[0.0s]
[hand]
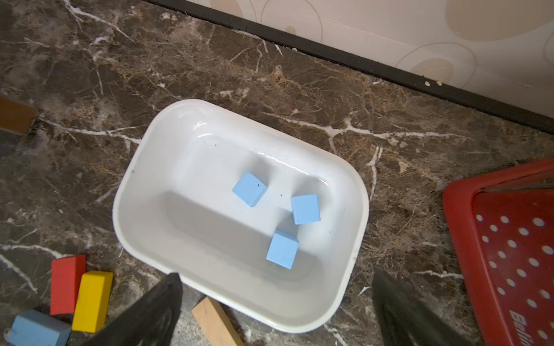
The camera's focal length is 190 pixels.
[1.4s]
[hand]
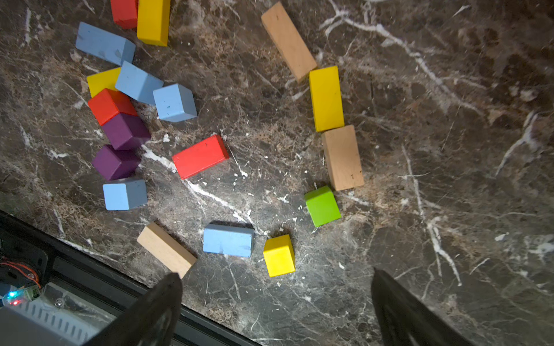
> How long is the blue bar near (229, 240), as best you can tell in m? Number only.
0.061
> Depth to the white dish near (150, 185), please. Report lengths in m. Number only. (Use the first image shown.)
0.232
